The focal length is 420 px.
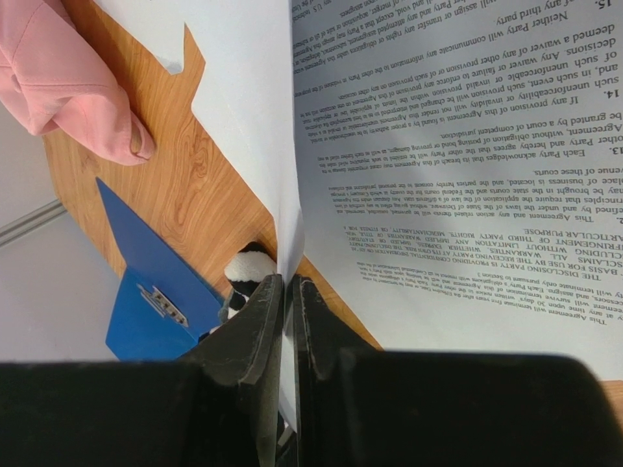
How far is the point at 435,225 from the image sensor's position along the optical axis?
0.783ft

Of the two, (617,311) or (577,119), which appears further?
(617,311)

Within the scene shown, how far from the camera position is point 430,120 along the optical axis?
205 mm

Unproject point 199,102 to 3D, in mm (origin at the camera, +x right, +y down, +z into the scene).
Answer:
(-89, -104, 326)

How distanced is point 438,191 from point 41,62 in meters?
0.334

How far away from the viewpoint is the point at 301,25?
224 mm

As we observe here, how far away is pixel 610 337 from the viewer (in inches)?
8.04

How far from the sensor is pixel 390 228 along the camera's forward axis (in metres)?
0.263

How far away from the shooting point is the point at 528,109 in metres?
0.173

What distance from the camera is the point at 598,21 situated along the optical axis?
144 mm

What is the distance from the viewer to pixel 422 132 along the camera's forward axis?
211mm

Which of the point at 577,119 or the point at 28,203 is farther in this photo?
the point at 28,203

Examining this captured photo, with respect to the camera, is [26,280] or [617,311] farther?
[26,280]

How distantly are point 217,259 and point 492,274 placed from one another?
1.093ft

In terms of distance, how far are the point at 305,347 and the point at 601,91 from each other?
0.146 m

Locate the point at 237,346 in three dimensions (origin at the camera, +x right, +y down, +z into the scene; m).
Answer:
(-0.014, 0.022, 0.080)

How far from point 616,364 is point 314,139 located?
19.9cm

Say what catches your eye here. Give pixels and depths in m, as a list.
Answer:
- lifted sheet (501, 176): 0.196 m
